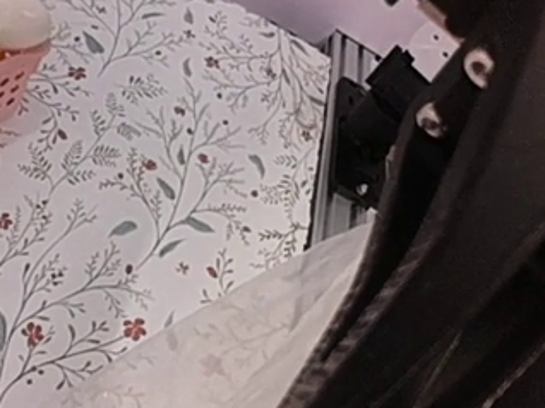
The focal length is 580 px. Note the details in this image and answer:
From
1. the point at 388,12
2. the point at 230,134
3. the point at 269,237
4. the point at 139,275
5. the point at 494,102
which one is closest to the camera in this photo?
the point at 494,102

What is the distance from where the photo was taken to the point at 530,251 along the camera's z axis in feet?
0.200

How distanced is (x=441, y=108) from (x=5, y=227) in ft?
1.191

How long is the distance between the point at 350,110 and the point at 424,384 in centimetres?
59.8

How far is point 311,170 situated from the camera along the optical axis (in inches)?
23.66

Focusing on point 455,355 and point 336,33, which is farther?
point 336,33

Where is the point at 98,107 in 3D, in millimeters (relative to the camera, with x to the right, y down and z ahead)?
(-154, -87, 499)

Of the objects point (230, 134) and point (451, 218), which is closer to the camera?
point (451, 218)

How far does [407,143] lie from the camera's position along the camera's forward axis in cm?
10.4

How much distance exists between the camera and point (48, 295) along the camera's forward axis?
37.8cm

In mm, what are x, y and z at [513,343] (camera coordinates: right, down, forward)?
(29, 16, 65)

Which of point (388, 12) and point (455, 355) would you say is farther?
point (388, 12)

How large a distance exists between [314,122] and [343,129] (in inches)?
1.32

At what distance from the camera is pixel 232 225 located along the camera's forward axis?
0.501 m

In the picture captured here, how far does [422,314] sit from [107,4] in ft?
1.977

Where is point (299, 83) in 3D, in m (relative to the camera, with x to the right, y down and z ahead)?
(0.032, -0.143, 0.683)

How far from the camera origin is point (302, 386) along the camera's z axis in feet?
0.234

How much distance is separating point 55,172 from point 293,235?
0.719 ft

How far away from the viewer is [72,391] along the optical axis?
34.9 centimetres

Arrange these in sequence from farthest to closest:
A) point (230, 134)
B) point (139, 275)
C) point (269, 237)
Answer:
point (230, 134), point (269, 237), point (139, 275)

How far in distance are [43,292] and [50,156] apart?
0.120 m

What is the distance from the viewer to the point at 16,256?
380mm

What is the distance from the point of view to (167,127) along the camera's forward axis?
20.82 inches
